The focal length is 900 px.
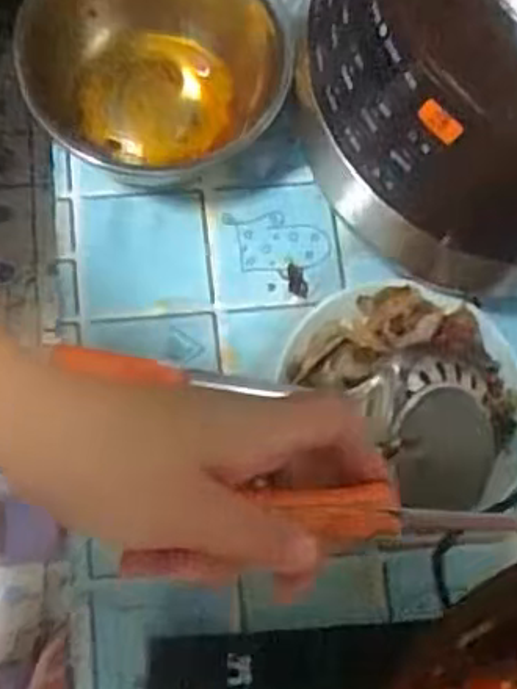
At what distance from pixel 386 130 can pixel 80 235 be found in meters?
0.272

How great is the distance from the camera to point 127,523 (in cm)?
29.1

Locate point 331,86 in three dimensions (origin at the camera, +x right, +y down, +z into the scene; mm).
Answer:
(45, -160, 554)

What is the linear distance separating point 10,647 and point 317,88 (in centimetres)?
99.5

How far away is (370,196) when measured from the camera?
0.580 m

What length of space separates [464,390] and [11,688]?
0.913m

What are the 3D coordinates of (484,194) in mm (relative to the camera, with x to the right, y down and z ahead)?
(130, -87, 523)

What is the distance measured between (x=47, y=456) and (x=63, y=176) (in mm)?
426

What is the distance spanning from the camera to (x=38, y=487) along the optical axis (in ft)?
0.945

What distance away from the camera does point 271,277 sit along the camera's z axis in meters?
0.683

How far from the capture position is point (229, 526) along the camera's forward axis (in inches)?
11.52

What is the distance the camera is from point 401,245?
0.595 m

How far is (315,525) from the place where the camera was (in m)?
0.306

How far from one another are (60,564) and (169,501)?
1090 millimetres

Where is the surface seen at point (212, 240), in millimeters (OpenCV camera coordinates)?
(-36, -81, 692)

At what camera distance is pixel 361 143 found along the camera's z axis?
552 millimetres

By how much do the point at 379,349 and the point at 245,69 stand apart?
251 millimetres

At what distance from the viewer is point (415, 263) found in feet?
1.983
